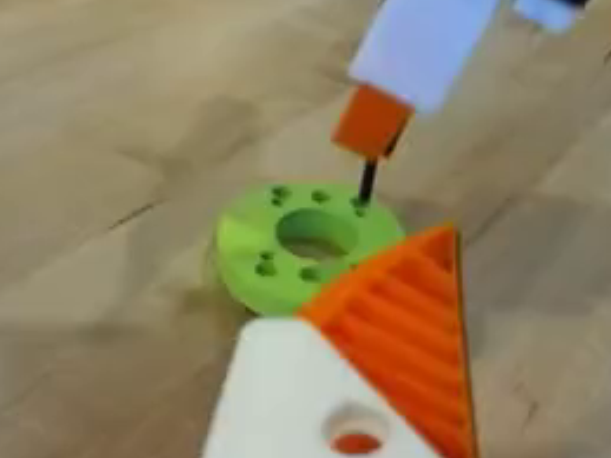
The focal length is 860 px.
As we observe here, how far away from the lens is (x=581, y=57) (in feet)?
2.06

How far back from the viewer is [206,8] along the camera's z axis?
2.025 feet

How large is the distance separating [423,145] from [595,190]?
0.353 ft

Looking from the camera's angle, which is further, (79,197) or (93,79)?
(93,79)

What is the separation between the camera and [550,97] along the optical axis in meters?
0.57

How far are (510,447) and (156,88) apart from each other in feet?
1.00

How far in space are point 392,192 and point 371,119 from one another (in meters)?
0.19

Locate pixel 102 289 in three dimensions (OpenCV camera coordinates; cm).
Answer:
(-8.6, 2.6, 39.7)

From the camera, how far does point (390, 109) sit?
285 millimetres

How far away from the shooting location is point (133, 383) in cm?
35.7

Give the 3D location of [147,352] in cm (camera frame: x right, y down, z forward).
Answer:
(-6.3, 5.1, 37.1)

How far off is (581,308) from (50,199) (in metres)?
0.26

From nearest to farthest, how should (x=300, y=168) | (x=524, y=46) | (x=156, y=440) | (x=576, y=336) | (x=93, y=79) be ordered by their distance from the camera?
(x=156, y=440) < (x=576, y=336) < (x=300, y=168) < (x=93, y=79) < (x=524, y=46)

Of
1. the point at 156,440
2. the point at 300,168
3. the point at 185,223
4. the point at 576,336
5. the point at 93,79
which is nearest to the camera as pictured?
the point at 156,440

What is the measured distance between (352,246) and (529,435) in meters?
0.12

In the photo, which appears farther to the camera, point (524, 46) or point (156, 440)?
point (524, 46)

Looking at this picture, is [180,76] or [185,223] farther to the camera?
[180,76]

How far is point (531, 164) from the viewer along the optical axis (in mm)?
509

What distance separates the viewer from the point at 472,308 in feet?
1.33

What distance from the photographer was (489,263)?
0.43 meters

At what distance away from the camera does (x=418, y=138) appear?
519 millimetres

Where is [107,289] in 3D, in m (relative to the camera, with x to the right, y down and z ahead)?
(-0.084, 0.026, 0.398)

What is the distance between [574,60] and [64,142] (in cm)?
36.5
